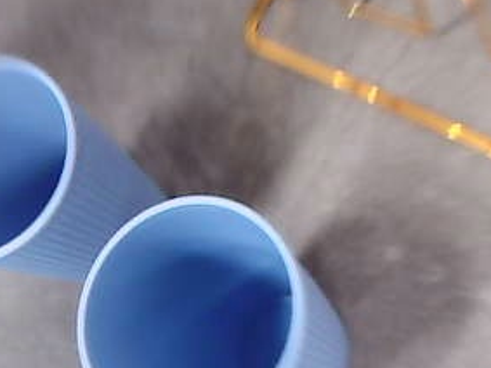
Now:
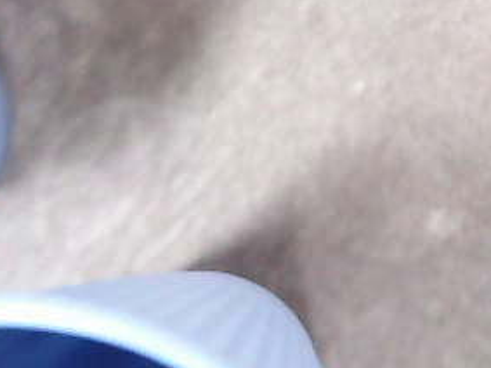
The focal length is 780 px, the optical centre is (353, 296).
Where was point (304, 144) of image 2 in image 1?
[322, 222]
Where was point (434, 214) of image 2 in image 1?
[389, 249]
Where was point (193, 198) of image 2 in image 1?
hidden
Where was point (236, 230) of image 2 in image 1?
hidden
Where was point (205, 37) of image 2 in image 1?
[273, 178]
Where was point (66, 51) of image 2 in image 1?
[207, 192]
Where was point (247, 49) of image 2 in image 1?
[293, 181]
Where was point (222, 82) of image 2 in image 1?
[282, 198]
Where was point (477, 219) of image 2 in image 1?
[410, 249]
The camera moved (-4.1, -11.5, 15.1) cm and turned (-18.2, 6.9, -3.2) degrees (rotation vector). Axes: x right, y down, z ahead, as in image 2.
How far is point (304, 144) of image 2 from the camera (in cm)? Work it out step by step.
Same point in image 1: (322, 222)
Lens distortion: small
With the camera's turn undone = (322, 222) rotated by (18.2, -6.9, 3.2) degrees = (231, -53)
Disparity in y = -53 - 144 = -197 px
Pixels from centre = -53 - 296 = -349 px
Depth = (focal length · move down - pixels from centre · move ahead) / disparity = (780 · (-11.5) - (-349) · 15.1) / (-197) = (-8970 - (-5269.9)) / (-197) = -3700.1 / (-197) = 18.8 cm
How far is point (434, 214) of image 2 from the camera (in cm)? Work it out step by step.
Same point in image 1: (389, 249)
Lens distortion: small
With the camera's turn undone = (389, 249) rotated by (18.2, -6.9, 3.2) degrees = (303, -14)
Disparity in y = -14 - 214 = -228 px
Pixels from centre = -14 - 296 = -310 px
Depth = (focal length · move down - pixels from centre · move ahead) / disparity = (780 · (-11.5) - (-310) · 15.1) / (-228) = (-8970 - (-4681)) / (-228) = -4289 / (-228) = 18.8 cm
